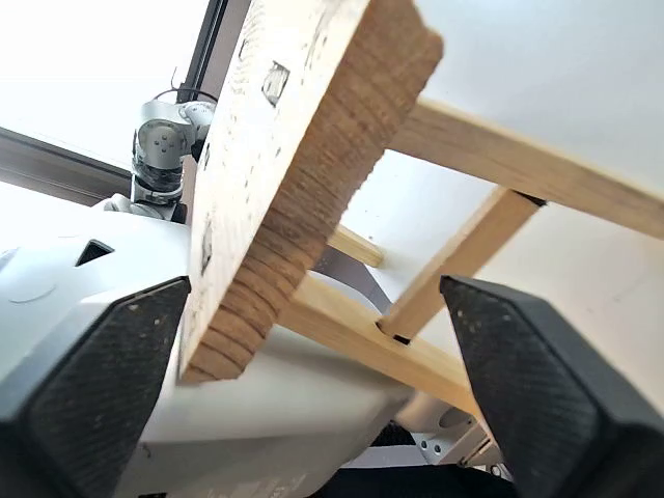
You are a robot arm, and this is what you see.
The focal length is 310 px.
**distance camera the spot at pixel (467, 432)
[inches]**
13.2 in or so.

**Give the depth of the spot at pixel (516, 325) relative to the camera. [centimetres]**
About 6.5 cm.

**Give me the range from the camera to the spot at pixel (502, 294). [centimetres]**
Close to 7.3 cm.

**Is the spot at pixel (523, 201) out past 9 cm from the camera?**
yes

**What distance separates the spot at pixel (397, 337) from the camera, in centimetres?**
The camera is 19.9 cm from the spot at pixel (397, 337).

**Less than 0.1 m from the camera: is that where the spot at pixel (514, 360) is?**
yes

